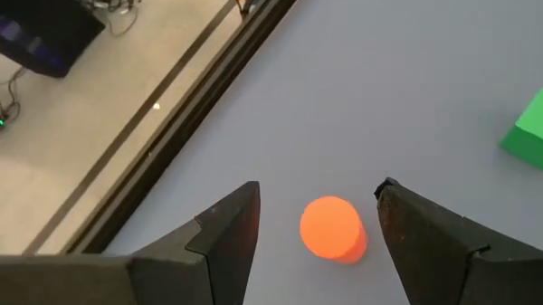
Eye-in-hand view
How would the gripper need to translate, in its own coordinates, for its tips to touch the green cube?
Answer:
right: 125 mm, up: 6 mm and forward: 53 mm
